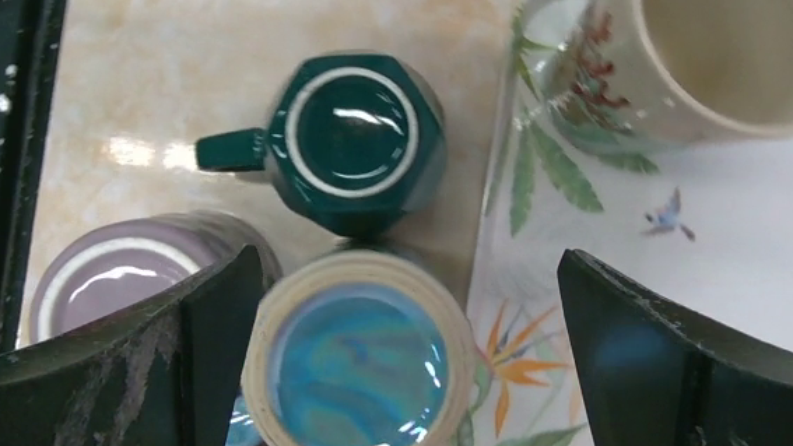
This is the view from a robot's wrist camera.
Q: Would the claim 'the cream mug at pixel x=723, y=32 sits to the left of the dark green mug at pixel x=350, y=148 from the camera's view' be accurate?
[a] no
[b] yes
A: [a] no
Q: In this photo, which edge of the cream mug at pixel x=723, y=32 faces toward the dark green mug at pixel x=350, y=148: right or left?
[a] right
[b] left
A: [b] left
